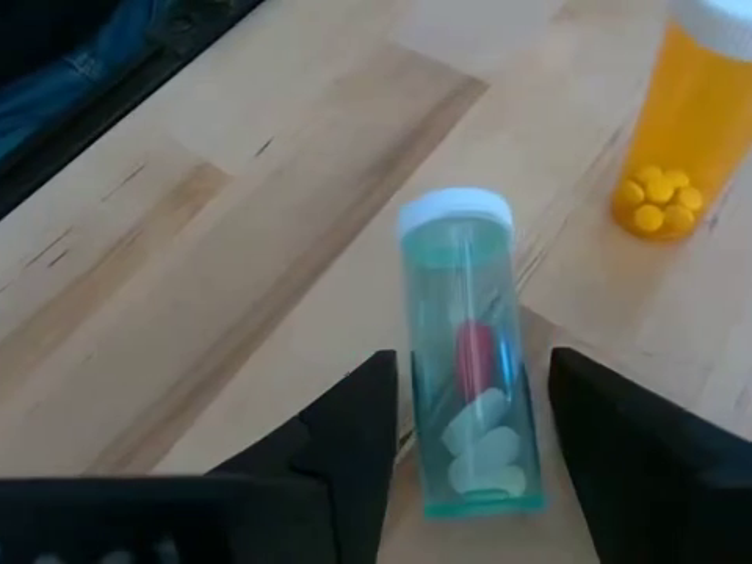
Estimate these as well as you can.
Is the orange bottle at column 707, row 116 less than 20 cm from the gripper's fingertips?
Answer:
Yes
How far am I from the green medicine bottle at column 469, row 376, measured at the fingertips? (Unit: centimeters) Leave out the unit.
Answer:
1.5
